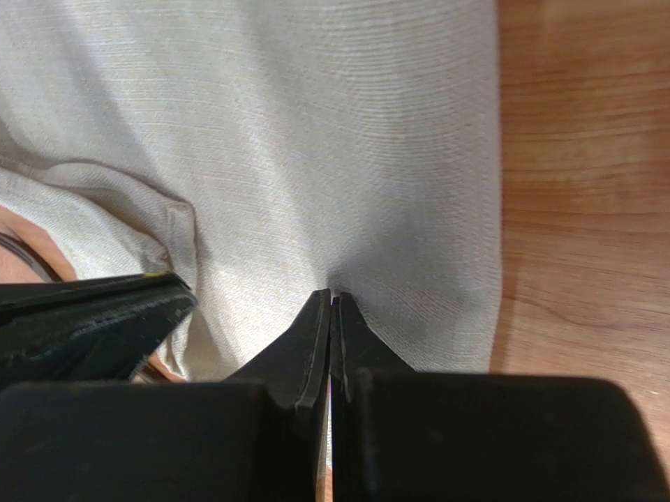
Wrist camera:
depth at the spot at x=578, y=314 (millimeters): 112
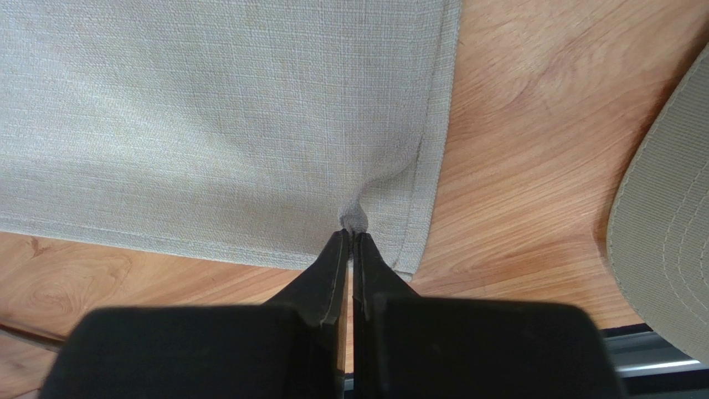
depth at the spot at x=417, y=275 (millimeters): 194
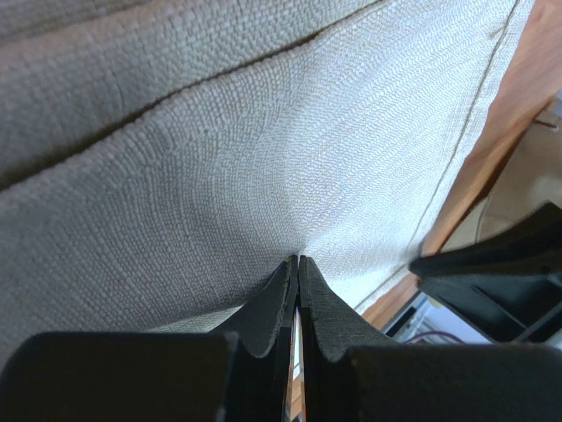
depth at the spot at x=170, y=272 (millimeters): 101
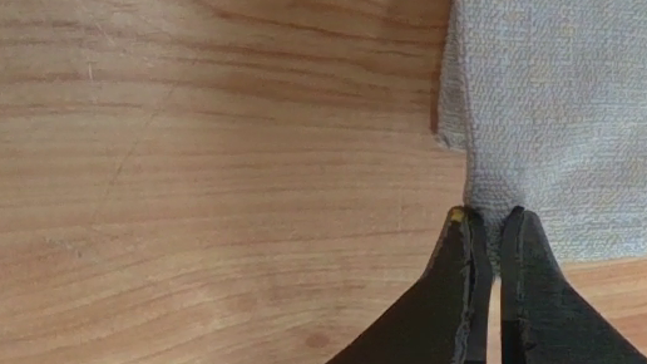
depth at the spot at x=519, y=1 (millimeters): 157
